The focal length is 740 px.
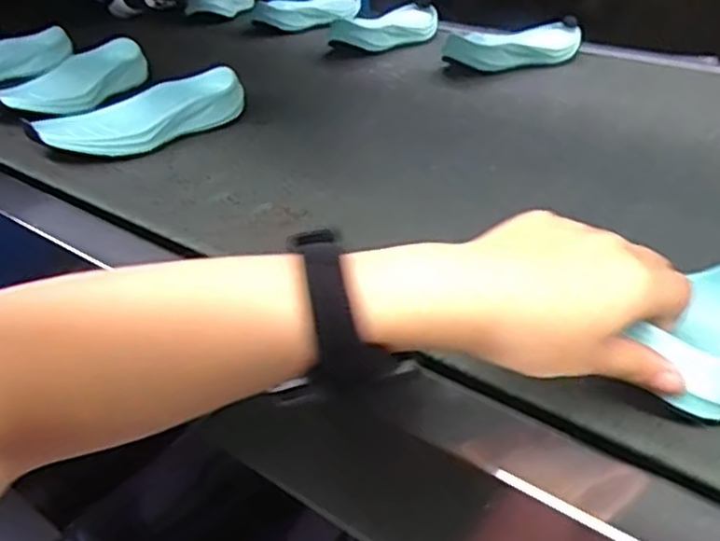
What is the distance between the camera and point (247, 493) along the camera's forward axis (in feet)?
2.884

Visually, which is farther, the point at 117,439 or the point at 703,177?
the point at 703,177

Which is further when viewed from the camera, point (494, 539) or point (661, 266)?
point (494, 539)

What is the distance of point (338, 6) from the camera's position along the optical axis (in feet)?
3.797

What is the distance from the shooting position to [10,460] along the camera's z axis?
265 millimetres

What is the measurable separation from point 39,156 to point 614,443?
613 mm

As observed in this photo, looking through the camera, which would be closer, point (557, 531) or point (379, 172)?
point (379, 172)

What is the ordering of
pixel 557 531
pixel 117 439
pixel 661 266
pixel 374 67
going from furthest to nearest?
pixel 374 67 > pixel 557 531 > pixel 661 266 > pixel 117 439

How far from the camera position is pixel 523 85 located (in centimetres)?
87.0

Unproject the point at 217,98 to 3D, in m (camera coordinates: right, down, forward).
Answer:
(-0.139, -0.168, 0.726)

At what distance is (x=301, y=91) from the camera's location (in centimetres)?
88.0

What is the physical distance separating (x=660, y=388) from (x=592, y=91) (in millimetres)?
560

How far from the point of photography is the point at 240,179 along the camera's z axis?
61.7cm

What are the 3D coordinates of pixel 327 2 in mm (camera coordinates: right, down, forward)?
(-50, -414, 1147)

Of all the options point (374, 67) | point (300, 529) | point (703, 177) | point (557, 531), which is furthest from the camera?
point (374, 67)

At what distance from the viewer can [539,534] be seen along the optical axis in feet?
2.279

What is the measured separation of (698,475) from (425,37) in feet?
2.698

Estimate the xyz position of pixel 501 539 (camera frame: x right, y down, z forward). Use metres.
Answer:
(0.135, 0.256, 0.708)

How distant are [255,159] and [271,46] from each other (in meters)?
0.479

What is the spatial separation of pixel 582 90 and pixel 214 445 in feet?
1.926

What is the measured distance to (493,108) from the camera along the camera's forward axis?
79.6cm

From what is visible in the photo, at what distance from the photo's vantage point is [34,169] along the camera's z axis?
2.406 feet

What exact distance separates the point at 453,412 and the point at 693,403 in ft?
0.409
